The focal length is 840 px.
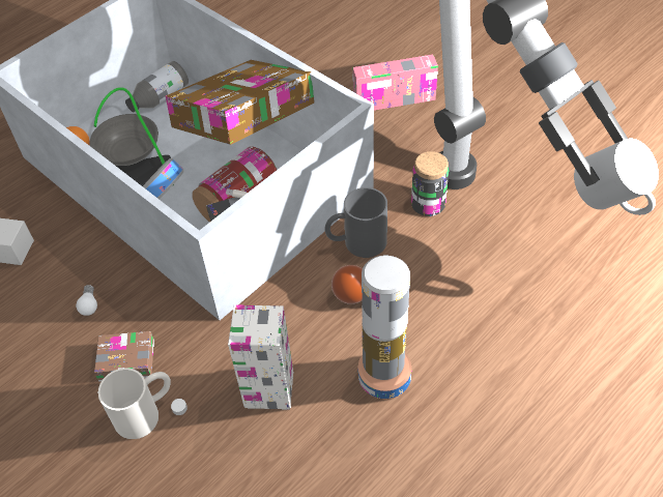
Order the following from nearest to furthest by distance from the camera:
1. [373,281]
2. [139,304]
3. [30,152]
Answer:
[373,281] < [139,304] < [30,152]

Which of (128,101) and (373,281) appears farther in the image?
(128,101)

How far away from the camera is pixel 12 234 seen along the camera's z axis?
1.502m

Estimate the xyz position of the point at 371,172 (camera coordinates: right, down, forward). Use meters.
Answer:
(0.074, -0.142, 1.568)

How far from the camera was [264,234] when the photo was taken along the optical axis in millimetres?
1401

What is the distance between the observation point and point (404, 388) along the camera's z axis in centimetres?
132.9

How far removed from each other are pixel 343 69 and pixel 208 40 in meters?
0.315

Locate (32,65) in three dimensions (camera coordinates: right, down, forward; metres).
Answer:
(-0.570, -0.348, 1.588)

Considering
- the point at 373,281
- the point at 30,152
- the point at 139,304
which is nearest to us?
the point at 373,281

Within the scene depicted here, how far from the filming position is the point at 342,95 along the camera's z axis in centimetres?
146.5

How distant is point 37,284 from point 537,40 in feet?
3.109

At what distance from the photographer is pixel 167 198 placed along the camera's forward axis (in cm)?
161.7

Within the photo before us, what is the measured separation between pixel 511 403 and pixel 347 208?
435 millimetres

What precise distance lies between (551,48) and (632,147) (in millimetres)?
183

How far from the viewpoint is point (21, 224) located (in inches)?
59.71

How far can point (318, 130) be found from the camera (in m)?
1.594

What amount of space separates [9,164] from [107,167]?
17.17 inches

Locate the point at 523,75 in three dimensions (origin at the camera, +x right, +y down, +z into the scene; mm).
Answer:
(278, -252, 1223)

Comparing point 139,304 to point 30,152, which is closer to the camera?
point 139,304

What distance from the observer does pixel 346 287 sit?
4.602 feet

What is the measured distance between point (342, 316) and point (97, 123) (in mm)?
712

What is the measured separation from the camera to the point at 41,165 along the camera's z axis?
1.642m
